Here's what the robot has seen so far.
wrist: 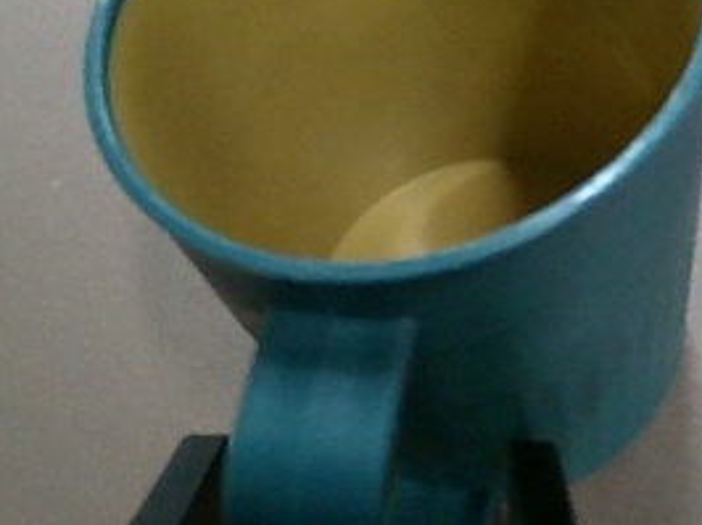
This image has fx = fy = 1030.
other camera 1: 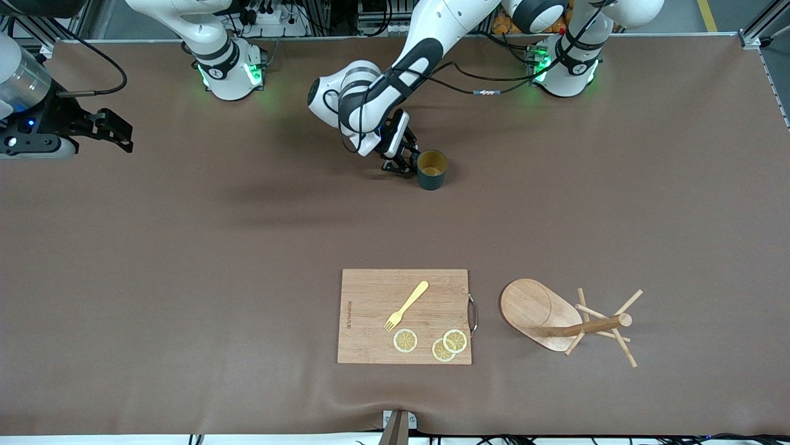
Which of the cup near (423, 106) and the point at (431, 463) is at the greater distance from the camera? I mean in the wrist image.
the cup near (423, 106)
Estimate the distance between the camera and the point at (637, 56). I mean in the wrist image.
16.3 centimeters
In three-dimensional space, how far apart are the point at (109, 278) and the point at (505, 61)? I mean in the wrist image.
10.2 centimeters
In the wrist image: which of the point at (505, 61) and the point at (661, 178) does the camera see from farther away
the point at (505, 61)
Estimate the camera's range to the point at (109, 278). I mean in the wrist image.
23.3 centimeters
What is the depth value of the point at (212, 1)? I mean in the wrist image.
14.7 centimeters
